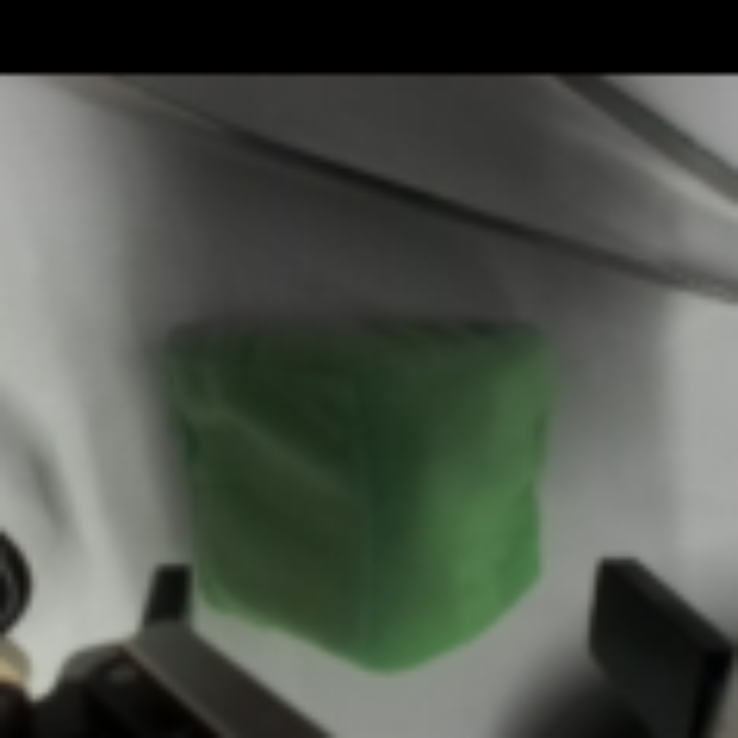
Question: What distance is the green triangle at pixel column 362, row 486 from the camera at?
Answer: ~6.5 in

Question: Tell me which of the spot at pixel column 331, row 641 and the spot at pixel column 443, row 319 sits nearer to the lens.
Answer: the spot at pixel column 331, row 641

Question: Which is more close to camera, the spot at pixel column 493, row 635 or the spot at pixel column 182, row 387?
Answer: the spot at pixel column 182, row 387

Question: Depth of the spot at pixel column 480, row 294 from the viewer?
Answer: ~7.9 in

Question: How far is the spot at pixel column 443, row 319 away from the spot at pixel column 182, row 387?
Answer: ~2.7 in

